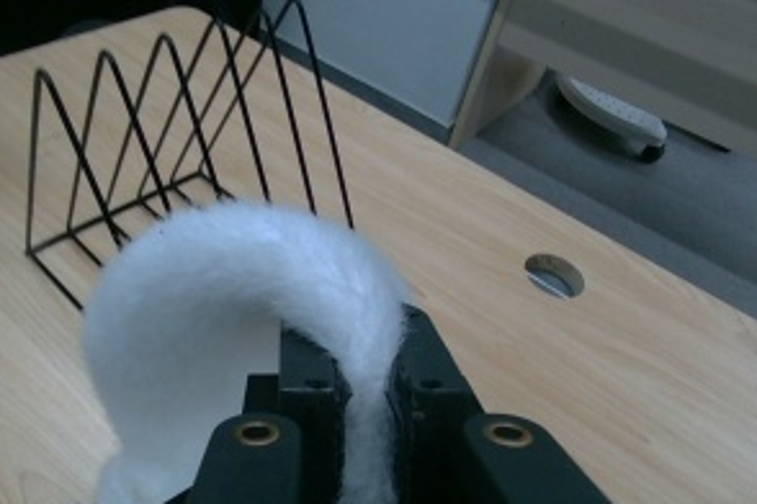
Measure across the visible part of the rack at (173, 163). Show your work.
Physical span ~ 29.7 cm
Edge pixels: (29, 197), (328, 109)
Span in the image = sqrt((328 - 29)**2 + (197 - 109)**2) = 312 px
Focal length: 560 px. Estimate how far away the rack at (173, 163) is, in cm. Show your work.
Distance = focal length * physical span / span in the image = 560 * 29.7 / 312 = 53.3 cm
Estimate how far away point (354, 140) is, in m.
0.54
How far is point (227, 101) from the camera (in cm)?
55.9
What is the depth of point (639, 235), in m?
1.47
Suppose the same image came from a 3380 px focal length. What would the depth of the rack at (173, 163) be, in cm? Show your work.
Distance = focal length * physical span / span in the image = 3380 * 29.7 / 312 = 321.8 cm
